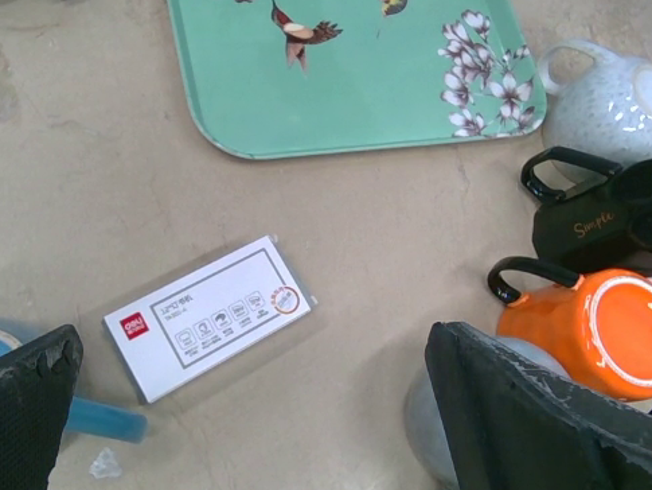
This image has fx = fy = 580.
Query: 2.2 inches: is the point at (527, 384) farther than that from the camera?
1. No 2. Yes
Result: 2. Yes
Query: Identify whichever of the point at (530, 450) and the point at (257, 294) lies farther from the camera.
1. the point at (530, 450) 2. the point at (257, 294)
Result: 2. the point at (257, 294)
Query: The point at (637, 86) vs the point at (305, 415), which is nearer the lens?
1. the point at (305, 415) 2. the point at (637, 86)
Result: 1. the point at (305, 415)
